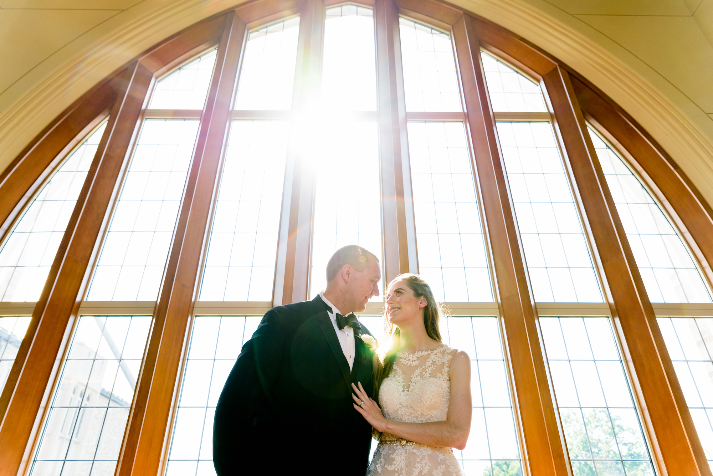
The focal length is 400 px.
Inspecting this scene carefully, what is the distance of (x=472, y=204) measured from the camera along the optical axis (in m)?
4.77

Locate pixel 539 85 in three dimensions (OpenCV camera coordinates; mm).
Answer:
(2594, -2157, 5668)

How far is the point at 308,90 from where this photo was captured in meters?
5.27

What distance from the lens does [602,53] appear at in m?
5.21

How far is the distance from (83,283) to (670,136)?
6884mm

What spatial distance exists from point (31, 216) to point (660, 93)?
25.4 feet

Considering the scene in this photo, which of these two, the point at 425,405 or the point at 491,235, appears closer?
the point at 425,405

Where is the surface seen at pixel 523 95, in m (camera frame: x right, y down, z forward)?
(2.35, -2.01, 5.61)

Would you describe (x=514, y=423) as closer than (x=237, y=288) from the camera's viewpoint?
Yes

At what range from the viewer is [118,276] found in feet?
14.3

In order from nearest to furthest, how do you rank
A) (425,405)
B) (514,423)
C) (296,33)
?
(425,405), (514,423), (296,33)

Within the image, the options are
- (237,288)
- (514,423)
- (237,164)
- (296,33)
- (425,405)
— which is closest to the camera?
(425,405)

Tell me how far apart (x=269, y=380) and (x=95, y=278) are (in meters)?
3.68

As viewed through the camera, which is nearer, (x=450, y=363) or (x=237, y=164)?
(x=450, y=363)

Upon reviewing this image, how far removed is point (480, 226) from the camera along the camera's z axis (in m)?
4.62

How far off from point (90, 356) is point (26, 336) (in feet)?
1.83

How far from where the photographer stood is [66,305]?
157 inches

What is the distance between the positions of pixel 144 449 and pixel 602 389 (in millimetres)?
4177

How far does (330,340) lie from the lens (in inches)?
71.6

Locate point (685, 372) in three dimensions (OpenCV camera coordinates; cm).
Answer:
(322, 132, 393)

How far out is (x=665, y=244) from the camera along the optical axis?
459 centimetres

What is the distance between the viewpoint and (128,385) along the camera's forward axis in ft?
12.4

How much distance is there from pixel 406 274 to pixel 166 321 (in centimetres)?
263
